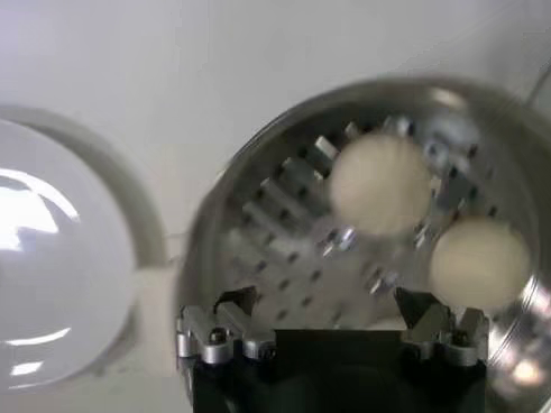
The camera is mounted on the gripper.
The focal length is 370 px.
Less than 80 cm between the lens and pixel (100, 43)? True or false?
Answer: True.
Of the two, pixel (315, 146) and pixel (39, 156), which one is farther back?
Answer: pixel (39, 156)
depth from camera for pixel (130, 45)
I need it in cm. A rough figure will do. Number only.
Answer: 40
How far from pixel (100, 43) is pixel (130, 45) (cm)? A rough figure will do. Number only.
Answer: 3
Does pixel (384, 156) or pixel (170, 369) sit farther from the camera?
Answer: pixel (170, 369)
